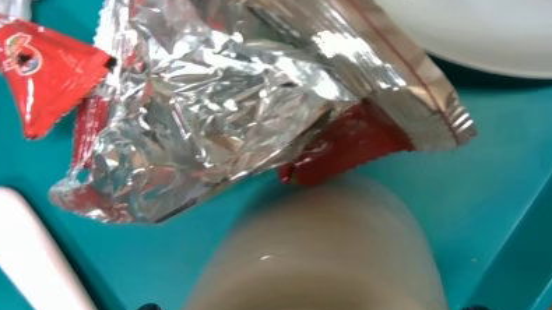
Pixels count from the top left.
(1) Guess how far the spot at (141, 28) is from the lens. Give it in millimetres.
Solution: around 125 mm
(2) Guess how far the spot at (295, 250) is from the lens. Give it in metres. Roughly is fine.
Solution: around 0.09 m
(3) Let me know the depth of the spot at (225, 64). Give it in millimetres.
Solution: around 110 mm
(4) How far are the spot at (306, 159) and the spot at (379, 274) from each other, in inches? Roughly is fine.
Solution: around 2 in
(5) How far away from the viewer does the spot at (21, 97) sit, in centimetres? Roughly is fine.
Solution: around 15 cm
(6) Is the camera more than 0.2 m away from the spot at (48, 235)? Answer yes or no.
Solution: no
